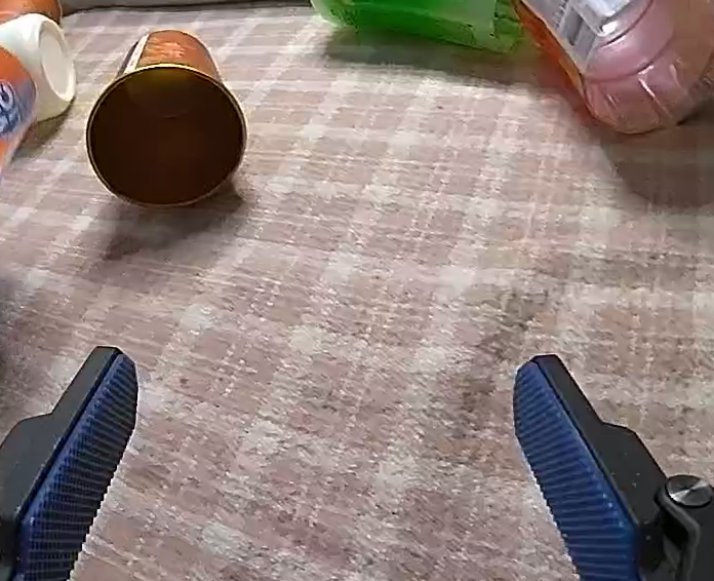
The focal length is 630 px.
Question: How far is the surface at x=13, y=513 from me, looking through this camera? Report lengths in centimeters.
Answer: 6.9

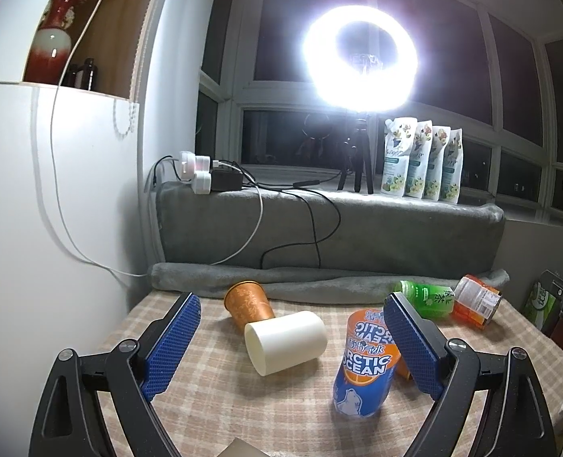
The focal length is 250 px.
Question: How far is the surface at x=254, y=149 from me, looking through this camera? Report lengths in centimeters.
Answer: 122.5

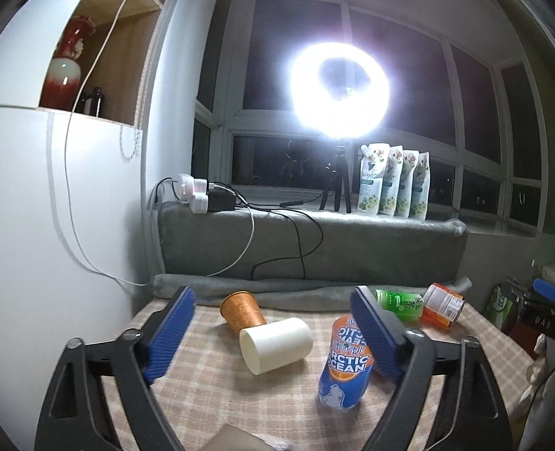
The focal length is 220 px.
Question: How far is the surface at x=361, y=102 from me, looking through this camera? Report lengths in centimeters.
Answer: 53.2

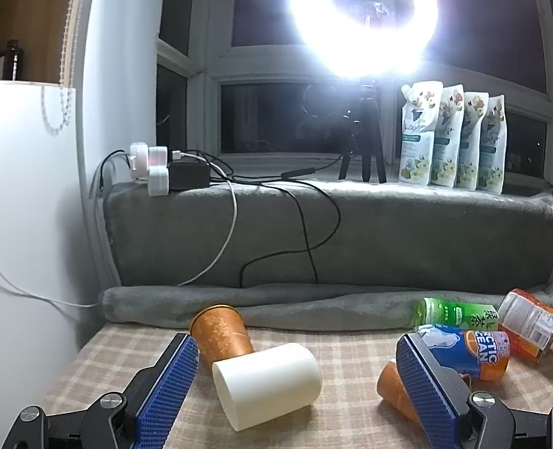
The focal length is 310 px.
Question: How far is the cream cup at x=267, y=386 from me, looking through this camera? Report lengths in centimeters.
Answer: 25.7

